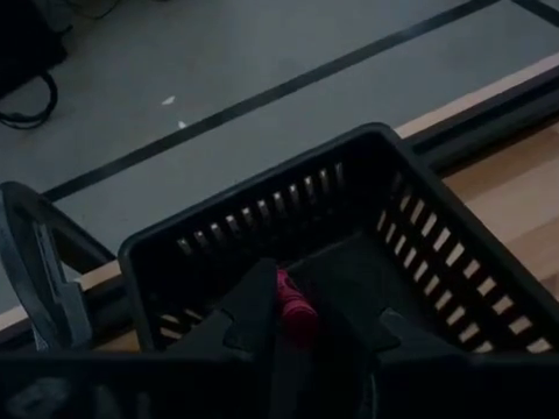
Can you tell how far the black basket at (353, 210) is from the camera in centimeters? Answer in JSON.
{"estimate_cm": 16.9}
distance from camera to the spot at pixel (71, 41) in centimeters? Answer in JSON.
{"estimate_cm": 196.8}
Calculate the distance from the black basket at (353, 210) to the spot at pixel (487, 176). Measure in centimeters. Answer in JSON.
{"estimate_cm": 7.5}
